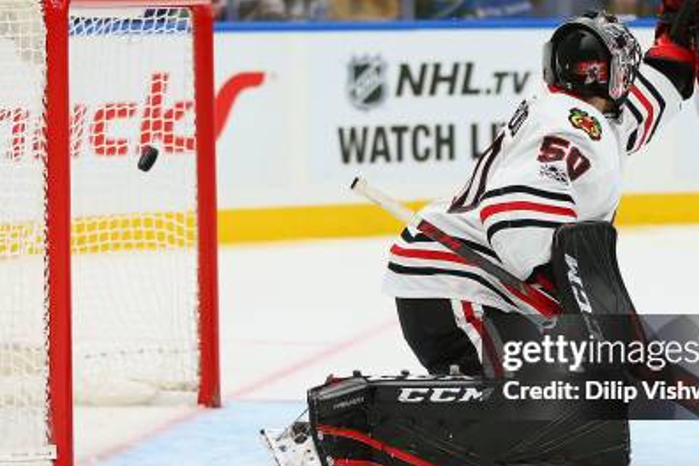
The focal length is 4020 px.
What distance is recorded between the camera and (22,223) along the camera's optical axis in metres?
9.13

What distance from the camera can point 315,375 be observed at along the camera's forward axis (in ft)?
34.9

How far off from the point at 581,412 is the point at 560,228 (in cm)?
43

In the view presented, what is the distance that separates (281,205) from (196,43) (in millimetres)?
6914

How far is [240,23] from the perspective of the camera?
651 inches

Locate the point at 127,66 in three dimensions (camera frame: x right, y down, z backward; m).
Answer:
(-0.73, -0.55, -13.27)

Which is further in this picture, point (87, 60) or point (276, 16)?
point (276, 16)

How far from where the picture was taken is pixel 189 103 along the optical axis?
549 inches

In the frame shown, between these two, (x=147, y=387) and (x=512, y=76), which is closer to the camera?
(x=147, y=387)

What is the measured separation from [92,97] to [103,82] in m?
0.45

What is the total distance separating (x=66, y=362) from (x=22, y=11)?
2.41 feet

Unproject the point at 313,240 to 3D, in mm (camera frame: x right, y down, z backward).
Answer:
(-151, 33, -16814)

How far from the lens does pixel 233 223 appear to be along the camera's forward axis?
16599mm

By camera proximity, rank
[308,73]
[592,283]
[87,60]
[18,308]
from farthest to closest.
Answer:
[308,73], [87,60], [18,308], [592,283]

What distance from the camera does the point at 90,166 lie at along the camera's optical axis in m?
11.2

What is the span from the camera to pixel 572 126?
303 inches

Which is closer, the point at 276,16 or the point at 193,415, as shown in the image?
the point at 193,415

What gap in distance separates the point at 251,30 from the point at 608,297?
9.06 m

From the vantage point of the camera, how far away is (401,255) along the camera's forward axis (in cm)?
834

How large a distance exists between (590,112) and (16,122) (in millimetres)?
1812

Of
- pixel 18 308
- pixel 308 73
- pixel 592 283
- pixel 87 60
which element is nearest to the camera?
pixel 592 283

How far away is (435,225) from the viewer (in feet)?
26.9

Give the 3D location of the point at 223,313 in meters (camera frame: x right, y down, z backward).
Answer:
(-0.41, 0.26, -13.01)
